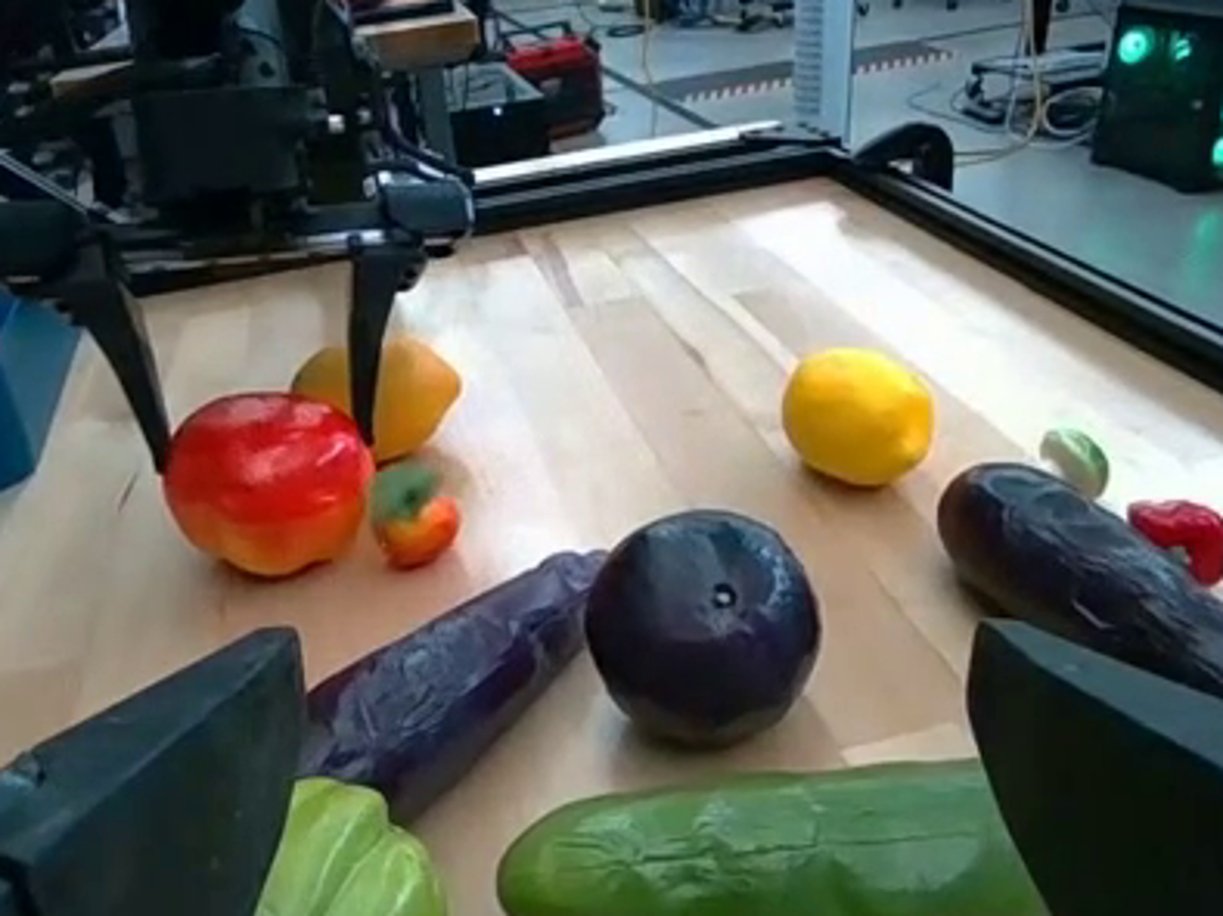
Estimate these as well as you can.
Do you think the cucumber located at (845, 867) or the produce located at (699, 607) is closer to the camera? cucumber
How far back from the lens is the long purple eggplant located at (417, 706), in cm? 29
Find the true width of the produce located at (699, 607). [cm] 6
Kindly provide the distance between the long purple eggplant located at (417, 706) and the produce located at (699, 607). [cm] 9
